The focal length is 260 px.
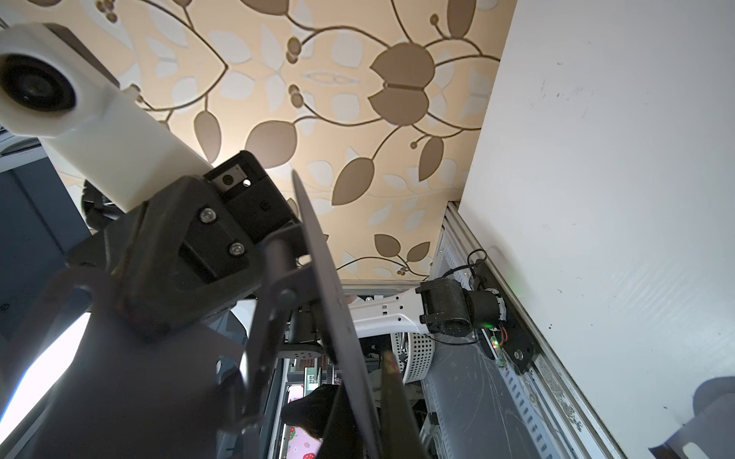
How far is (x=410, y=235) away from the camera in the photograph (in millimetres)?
783

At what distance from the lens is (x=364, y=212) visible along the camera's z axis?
2.387 ft

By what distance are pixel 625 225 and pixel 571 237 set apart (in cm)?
6.5

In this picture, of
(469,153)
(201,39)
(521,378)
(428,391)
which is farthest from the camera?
(428,391)

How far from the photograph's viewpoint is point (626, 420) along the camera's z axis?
0.266 metres

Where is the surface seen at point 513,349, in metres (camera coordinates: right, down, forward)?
(0.230, 0.190, 0.423)

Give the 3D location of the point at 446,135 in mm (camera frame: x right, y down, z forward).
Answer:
(178, -204, 628)

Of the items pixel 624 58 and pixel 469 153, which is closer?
pixel 624 58

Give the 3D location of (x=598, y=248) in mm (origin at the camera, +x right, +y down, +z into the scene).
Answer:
(261, 26, 299)

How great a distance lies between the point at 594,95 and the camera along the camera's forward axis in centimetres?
30.4

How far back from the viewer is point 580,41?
1.059 ft

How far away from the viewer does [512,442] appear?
1.414ft

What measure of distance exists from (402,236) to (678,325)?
0.585 m

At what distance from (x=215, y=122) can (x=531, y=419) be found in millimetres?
788

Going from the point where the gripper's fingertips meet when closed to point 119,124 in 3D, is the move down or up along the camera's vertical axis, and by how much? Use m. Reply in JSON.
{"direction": "up", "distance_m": 0.097}

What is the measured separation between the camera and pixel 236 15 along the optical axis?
481 mm

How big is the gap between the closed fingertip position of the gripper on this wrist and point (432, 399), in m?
0.845

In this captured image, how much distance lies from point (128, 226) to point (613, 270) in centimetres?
41.0

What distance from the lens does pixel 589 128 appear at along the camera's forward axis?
0.311 metres

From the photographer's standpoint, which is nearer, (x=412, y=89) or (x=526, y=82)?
(x=526, y=82)

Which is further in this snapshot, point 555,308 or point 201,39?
point 201,39

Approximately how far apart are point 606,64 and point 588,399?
1.199 ft

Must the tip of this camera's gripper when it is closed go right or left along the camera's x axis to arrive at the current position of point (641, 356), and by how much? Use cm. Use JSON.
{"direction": "right", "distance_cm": 26.4}

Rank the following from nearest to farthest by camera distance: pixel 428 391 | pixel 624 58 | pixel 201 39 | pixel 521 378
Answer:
pixel 624 58 → pixel 521 378 → pixel 201 39 → pixel 428 391

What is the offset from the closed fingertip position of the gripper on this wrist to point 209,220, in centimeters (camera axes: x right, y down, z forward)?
(-8.2, -5.3, 3.2)

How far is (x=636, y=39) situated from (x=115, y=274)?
1.429ft

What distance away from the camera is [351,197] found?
699 millimetres
